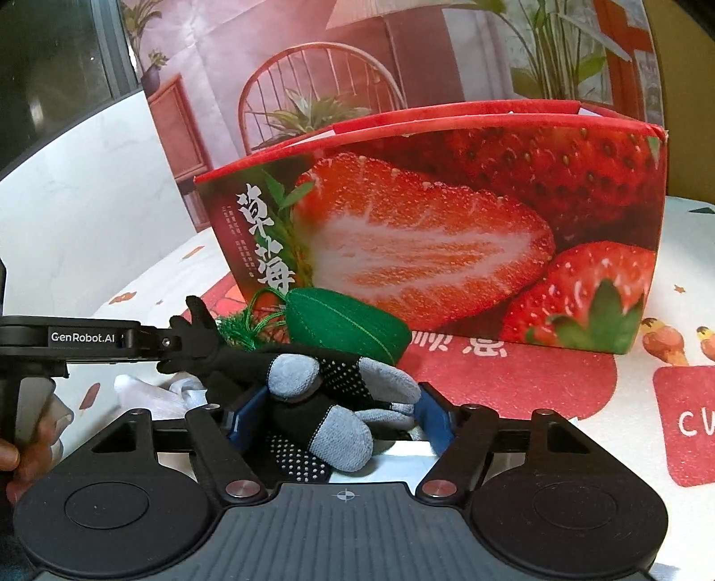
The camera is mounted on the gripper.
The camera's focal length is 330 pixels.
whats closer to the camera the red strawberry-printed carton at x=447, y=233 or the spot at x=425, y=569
spot at x=425, y=569
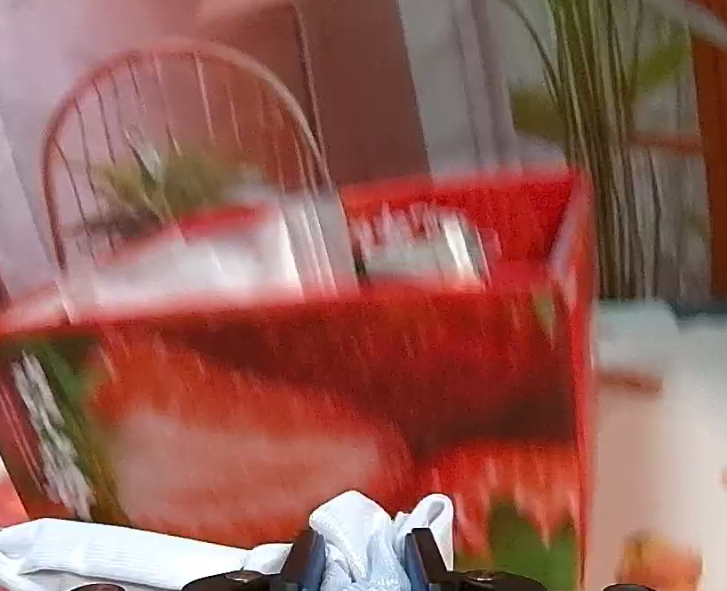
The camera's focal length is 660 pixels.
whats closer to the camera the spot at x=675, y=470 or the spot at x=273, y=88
spot at x=675, y=470
